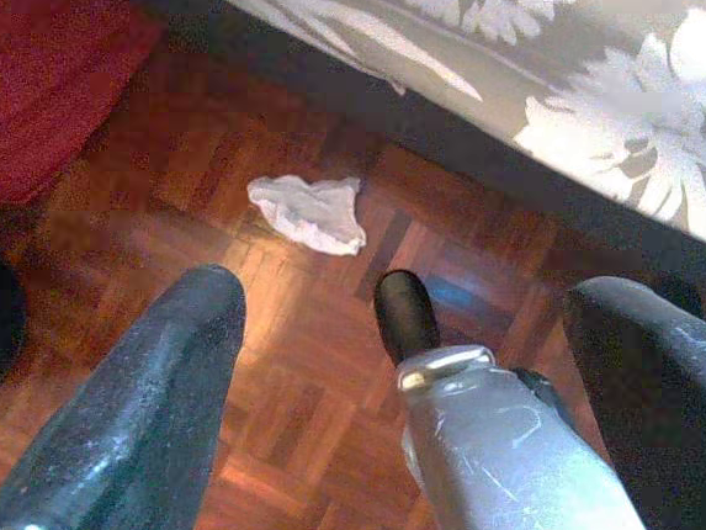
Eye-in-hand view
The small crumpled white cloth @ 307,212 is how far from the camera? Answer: The depth is 66.2 cm.
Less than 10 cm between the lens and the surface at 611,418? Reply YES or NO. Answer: YES
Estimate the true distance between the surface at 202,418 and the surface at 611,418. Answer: 6.8 cm or so.
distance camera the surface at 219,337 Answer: About 8.4 cm from the camera.
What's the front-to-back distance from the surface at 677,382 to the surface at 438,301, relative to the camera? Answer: About 59.9 cm.
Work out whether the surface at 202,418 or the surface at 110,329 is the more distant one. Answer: That would be the surface at 110,329.
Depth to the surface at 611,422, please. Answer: 8.5 cm or so.
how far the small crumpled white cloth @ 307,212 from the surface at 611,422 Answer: Somewhere around 59.5 cm.
